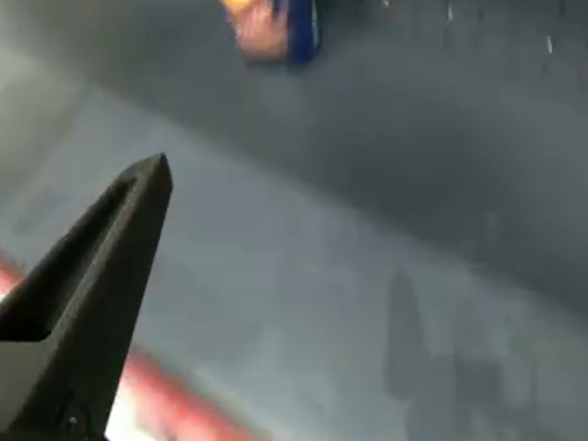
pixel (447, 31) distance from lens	39.1 cm
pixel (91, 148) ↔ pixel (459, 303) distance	29.4 cm
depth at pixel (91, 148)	43.7 cm
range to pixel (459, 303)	33.4 cm
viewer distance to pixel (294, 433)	31.5 cm
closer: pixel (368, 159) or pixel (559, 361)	pixel (559, 361)
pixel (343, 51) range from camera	44.5 cm
